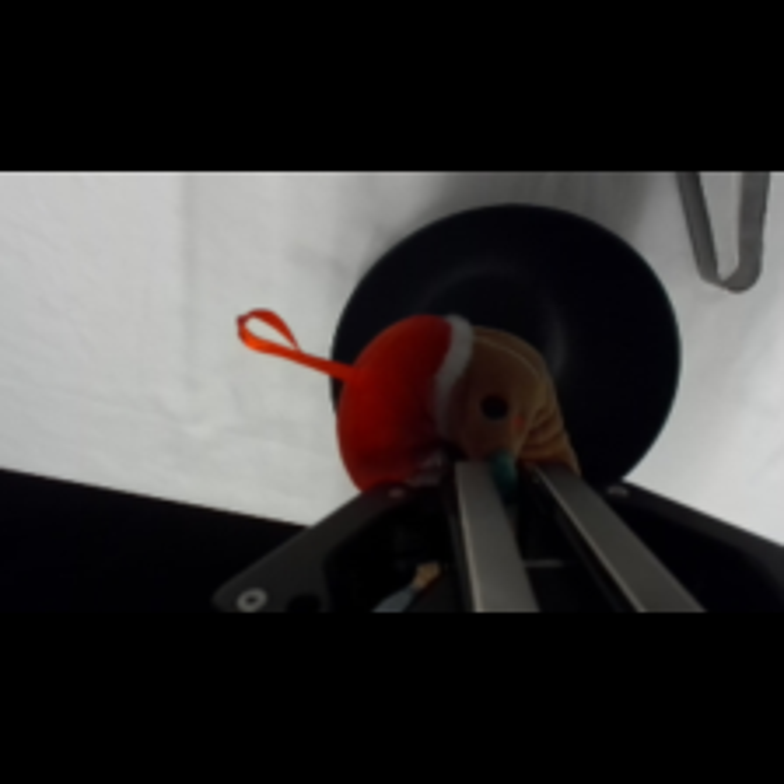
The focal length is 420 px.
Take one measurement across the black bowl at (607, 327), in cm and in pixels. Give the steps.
Actual span ~ 15.5 cm
Edge pixels: (390, 256), (675, 391)
Span in pixels = sqrt((675 - 390)**2 + (391 - 256)**2) = 315 px
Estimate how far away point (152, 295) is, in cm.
28.3
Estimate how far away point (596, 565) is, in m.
0.079
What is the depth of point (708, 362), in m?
0.261
